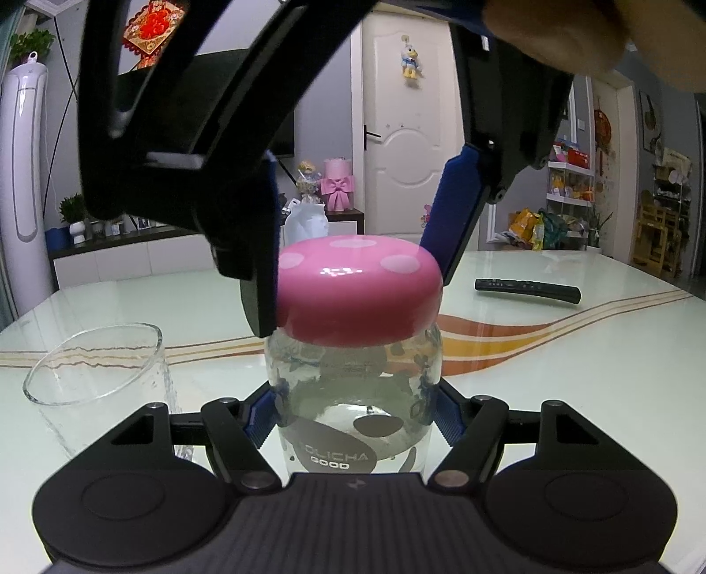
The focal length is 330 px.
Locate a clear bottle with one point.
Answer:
(353, 398)

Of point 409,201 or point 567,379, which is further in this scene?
point 409,201

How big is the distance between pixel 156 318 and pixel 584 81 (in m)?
3.996

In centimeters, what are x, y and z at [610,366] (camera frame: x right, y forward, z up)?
(22.3, 22.1, -5.3)

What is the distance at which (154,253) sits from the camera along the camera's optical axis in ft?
4.854

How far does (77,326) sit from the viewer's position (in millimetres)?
330

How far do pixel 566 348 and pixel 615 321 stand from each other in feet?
0.424

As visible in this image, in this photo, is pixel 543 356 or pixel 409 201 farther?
pixel 409 201

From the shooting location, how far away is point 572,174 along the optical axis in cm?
252.2

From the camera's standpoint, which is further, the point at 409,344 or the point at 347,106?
the point at 347,106

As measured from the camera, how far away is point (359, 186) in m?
2.037

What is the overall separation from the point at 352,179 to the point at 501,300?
163.2 cm

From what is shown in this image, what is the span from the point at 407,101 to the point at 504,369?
98.27 inches

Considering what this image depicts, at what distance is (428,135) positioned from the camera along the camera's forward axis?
7.477ft

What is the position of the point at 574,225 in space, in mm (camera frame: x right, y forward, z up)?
(2100, 2579, 775)

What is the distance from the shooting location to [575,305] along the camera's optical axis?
1.199 feet

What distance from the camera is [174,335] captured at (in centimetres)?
31.3

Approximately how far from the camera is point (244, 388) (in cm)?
22.2
